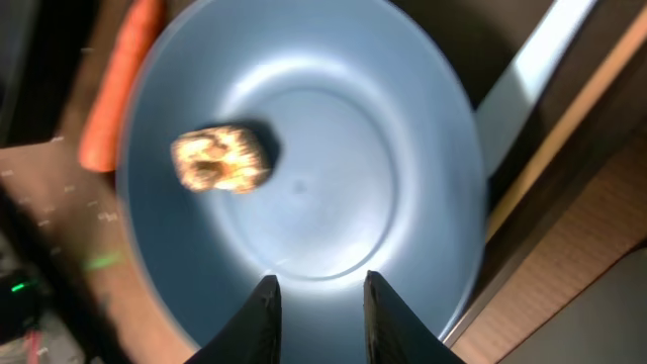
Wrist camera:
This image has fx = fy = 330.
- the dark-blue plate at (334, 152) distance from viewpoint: 0.19 m
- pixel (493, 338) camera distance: 0.16 m
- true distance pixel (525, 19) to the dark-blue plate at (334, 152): 0.11 m
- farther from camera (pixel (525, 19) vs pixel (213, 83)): pixel (213, 83)
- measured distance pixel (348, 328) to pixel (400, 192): 0.08 m
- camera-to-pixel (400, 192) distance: 0.17 m
